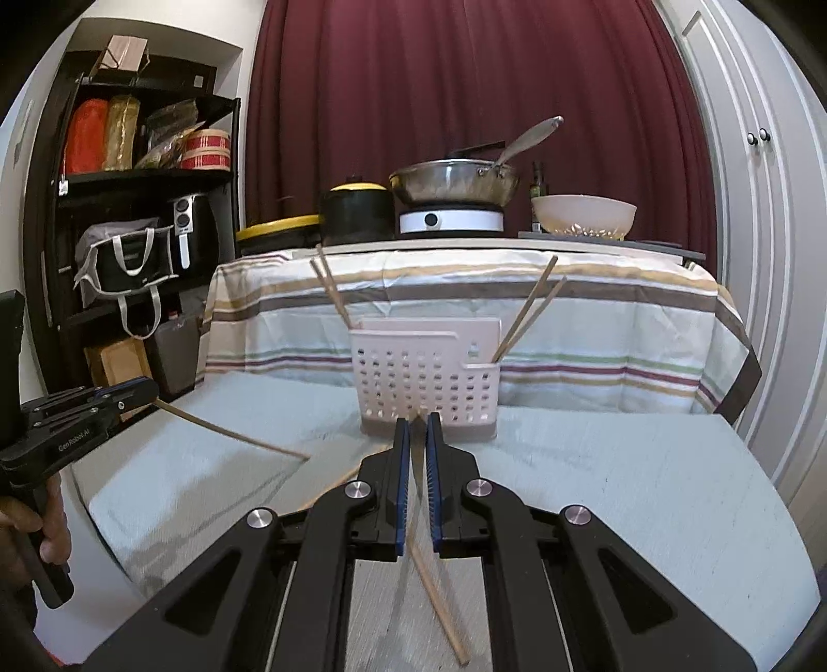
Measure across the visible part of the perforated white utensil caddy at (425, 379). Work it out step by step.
Physical span: about 18.1 cm
Edge pixels: (354, 379), (498, 379)
Span in pixels = 498 - 354 = 144 px
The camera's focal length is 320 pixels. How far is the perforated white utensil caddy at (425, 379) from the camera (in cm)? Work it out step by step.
Depth = focal length * physical span / span in pixels = 320 * 18.1 / 144 = 40.2 cm
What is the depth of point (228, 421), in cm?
44.6
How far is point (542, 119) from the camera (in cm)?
78.8
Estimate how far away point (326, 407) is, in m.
0.491
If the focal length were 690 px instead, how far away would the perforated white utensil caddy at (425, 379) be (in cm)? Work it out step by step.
Depth = focal length * physical span / span in pixels = 690 * 18.1 / 144 = 86.7 cm
